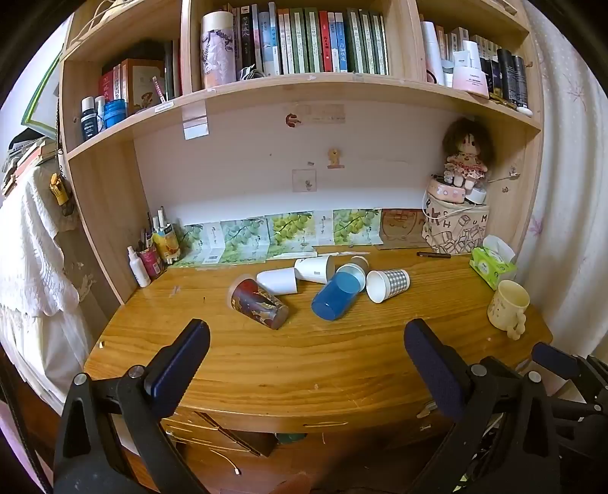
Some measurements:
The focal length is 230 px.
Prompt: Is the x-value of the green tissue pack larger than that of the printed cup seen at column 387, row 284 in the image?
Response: yes

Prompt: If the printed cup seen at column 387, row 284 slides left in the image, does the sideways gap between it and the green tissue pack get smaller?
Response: no

